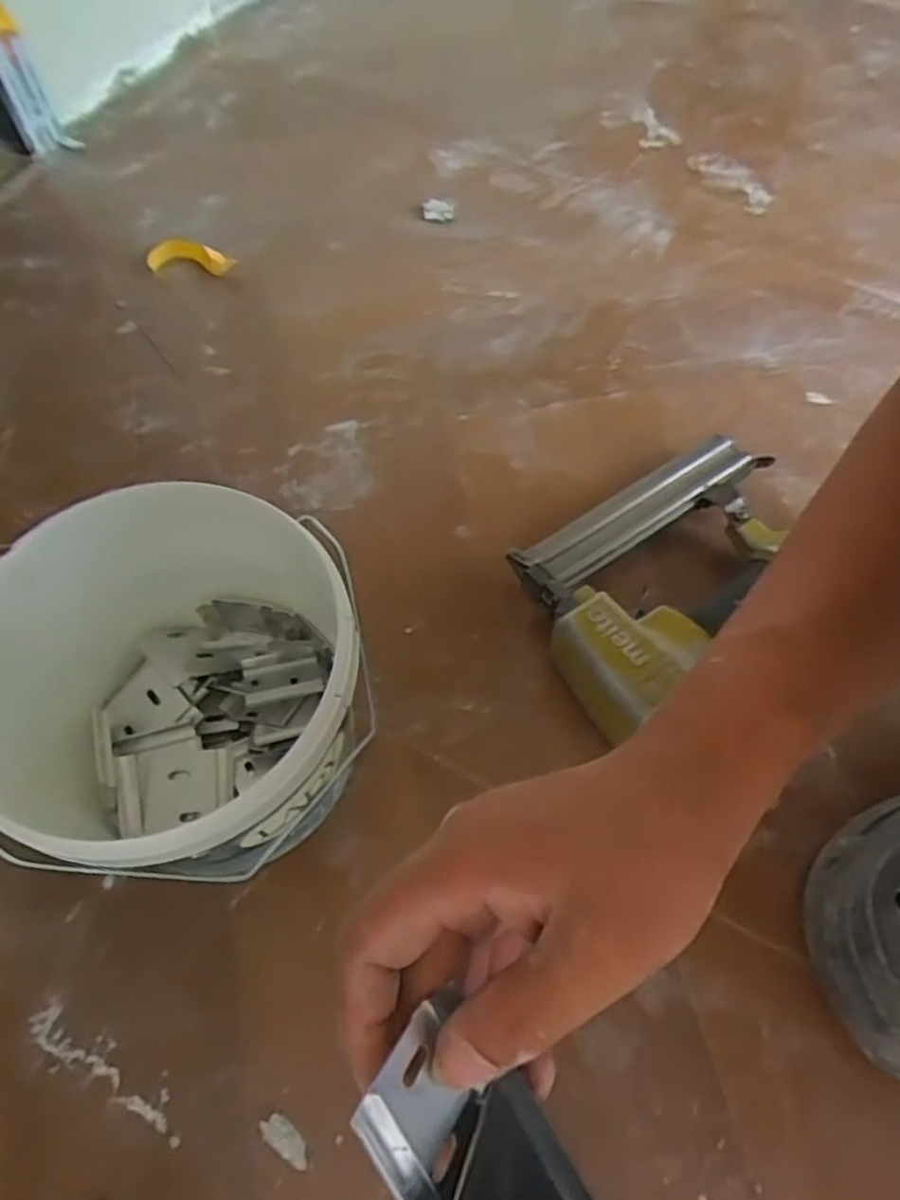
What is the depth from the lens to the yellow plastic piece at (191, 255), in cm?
70.6
